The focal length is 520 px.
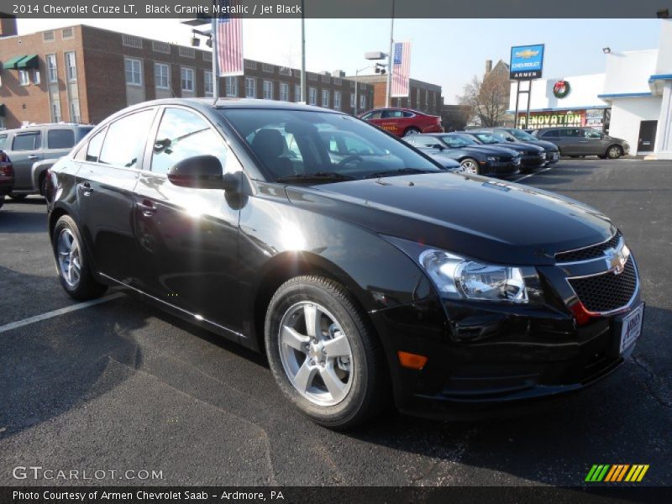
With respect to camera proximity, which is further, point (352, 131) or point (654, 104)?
point (654, 104)

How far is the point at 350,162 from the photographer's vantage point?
3404 millimetres

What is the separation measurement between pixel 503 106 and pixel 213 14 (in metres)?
60.9

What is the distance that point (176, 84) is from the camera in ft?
156

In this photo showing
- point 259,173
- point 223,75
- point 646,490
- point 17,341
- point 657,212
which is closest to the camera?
point 646,490

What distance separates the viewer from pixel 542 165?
55.5ft

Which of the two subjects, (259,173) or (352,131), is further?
(352,131)

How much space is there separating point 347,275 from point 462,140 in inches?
548

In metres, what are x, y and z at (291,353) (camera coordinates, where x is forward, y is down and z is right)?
(2.76, 0.53, -0.24)

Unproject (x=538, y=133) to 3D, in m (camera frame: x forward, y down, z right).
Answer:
(28.39, -6.45, 11.01)

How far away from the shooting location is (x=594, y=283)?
2336mm

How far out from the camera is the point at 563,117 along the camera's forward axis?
43.7m

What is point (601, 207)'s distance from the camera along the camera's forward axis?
961 centimetres

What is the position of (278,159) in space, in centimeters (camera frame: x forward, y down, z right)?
(310, -55, -34)

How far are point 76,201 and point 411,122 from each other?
66.9 feet

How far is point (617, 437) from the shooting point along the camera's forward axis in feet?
8.27

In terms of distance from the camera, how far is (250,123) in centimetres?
330

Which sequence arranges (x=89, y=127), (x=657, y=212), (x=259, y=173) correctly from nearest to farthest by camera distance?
(x=259, y=173) < (x=657, y=212) < (x=89, y=127)

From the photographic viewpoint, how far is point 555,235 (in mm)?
2393

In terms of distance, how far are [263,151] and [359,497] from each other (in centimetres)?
193

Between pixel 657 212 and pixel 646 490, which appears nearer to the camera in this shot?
pixel 646 490

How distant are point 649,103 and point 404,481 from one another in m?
34.9

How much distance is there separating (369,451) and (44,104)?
51.8 m
